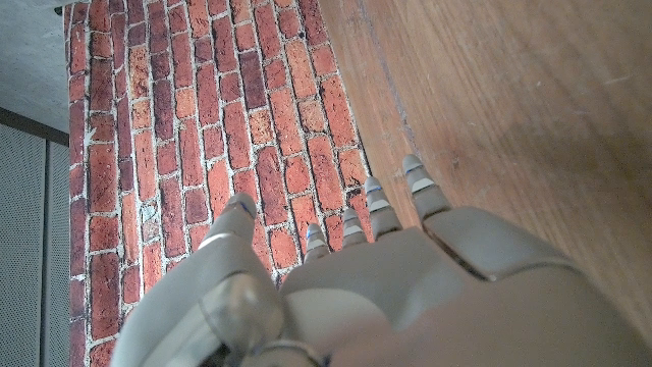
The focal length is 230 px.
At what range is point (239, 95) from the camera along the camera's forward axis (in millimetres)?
638

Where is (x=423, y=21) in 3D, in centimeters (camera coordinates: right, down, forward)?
(8.9, -13.4, 19.7)

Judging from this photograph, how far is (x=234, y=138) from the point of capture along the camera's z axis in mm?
613

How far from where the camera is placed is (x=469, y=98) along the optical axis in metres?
0.167

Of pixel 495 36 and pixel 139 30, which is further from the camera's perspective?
pixel 139 30

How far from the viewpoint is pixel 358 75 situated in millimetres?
450

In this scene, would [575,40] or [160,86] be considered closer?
[575,40]

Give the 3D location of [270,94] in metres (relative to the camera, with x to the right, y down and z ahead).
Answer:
(-0.139, -0.242, 0.628)

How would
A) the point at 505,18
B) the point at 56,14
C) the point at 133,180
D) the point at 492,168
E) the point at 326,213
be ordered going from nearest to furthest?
the point at 505,18 < the point at 492,168 < the point at 326,213 < the point at 133,180 < the point at 56,14

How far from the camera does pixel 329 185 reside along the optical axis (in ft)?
1.833

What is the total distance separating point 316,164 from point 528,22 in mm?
473

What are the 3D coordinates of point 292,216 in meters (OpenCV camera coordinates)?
(-0.068, 0.061, 0.553)

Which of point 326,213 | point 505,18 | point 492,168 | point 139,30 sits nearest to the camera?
point 505,18

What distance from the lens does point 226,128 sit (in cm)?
62.1

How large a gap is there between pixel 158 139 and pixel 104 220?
24.5cm

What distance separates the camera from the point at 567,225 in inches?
4.69

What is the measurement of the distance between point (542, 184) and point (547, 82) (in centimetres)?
5.0

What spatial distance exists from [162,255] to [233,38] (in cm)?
59.8

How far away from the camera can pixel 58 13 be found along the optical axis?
33.64 inches

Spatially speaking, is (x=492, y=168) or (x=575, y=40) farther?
(x=492, y=168)

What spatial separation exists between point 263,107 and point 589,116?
0.616 metres

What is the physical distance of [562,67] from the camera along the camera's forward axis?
10.4 cm

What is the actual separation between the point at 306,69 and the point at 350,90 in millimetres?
173
